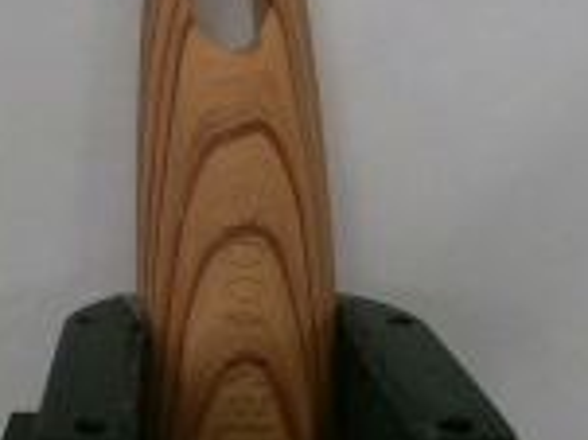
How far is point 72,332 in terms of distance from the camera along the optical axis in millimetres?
84

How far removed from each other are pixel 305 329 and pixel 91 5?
0.054 m

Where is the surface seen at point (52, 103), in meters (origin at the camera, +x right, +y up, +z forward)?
(-0.032, 0.015, 0.110)

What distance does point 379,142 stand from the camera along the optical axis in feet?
0.379

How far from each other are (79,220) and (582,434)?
0.234 ft

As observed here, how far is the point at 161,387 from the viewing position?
86mm

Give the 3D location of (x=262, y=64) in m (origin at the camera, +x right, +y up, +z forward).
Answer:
(-0.004, 0.016, 0.092)

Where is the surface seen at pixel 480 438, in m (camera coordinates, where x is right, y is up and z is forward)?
(0.015, -0.018, 0.073)

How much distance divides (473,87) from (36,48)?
0.188 ft

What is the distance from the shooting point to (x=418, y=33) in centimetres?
11.8

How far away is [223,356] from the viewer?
3.37 inches

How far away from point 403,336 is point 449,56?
0.046 meters

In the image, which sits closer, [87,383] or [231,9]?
[87,383]

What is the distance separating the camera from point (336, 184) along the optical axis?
0.112 metres

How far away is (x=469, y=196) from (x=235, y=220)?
0.131 feet

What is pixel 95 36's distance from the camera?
0.366 ft

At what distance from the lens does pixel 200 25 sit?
3.87 inches

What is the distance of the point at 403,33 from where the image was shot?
118 millimetres
